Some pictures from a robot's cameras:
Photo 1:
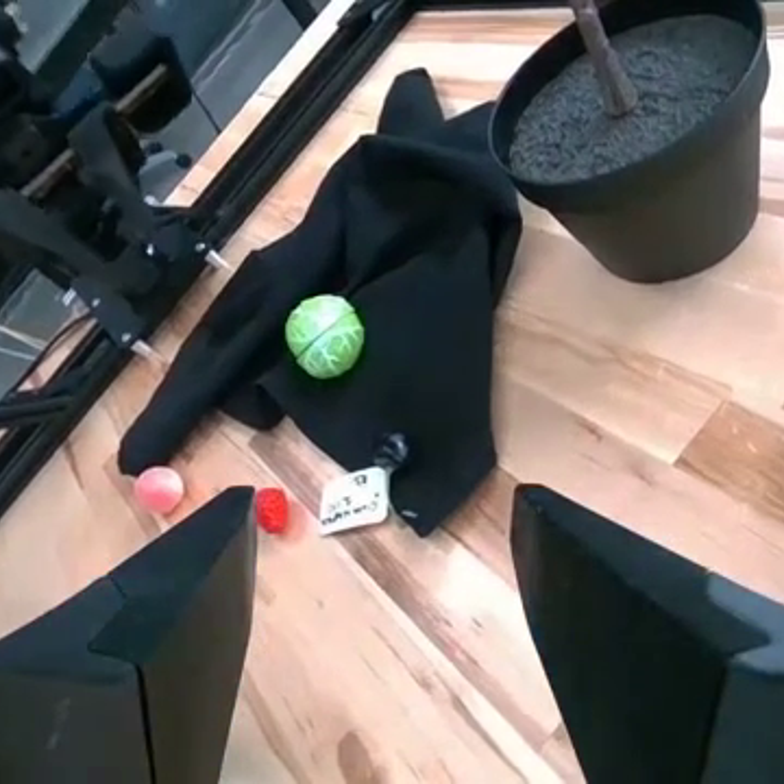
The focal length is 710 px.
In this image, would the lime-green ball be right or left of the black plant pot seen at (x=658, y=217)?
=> Left.
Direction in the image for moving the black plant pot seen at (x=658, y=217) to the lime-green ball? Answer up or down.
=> Down.
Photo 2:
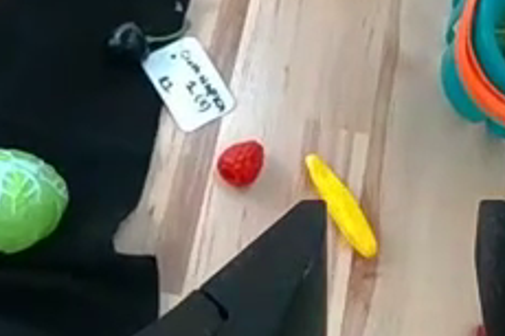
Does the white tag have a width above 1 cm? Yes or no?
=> Yes.
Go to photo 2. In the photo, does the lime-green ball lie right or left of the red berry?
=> Left.
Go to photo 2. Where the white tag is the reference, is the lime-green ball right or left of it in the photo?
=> Left.
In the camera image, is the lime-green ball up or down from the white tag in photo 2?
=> Down.
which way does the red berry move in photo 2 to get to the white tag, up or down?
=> Up.
